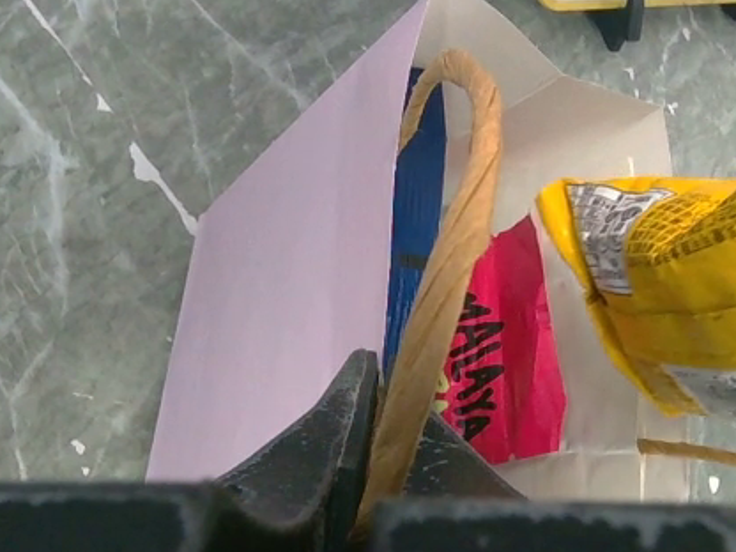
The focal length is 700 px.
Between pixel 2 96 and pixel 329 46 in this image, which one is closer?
pixel 2 96

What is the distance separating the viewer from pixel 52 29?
1.155 ft

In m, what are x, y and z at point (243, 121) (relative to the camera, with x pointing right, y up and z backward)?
(-0.066, 0.082, -0.375)

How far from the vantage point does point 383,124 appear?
172 millimetres

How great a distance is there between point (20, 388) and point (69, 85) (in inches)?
5.80

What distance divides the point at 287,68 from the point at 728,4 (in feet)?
1.24

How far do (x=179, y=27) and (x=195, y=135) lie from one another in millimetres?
62

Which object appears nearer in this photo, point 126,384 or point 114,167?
point 126,384

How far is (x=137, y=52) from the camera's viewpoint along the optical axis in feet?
1.20

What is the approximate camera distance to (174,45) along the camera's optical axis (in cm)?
37.2

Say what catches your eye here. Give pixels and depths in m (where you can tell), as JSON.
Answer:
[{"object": "dark blue packet", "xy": [413, 230], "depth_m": 0.183}, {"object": "pink-red packet", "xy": [508, 363]}]

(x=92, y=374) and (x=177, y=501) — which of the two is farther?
(x=92, y=374)

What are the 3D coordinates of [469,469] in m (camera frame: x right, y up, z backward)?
(0.013, -0.025, -0.090)

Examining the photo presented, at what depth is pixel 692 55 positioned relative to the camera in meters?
0.52

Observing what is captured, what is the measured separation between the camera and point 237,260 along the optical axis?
27.2 centimetres

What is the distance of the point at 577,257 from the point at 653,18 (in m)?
0.44

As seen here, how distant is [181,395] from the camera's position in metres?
0.29

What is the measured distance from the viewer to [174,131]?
0.36 m
